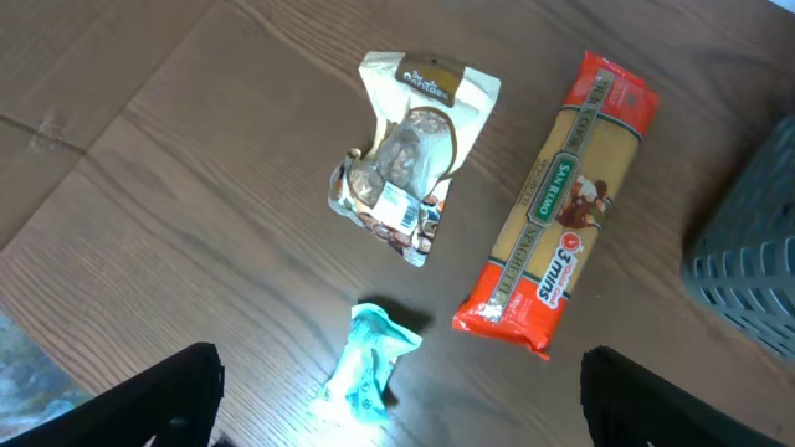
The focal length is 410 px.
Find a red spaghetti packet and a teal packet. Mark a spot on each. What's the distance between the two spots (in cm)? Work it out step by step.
Red spaghetti packet: pixel (512, 311), depth ≈ 38.5 cm
Teal packet: pixel (349, 402), depth ≈ 37.5 cm
Difference in the image plane ≈ 17.5 cm
Depth difference = 38.5 - 37.5 = 1.0 cm
Straight-line distance = √(difference in the image plane² + depth difference²) = √(17.5² + 1.0²) = 17.5 cm
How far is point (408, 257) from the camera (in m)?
0.422
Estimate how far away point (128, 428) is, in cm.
6.5
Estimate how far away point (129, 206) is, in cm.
47.1
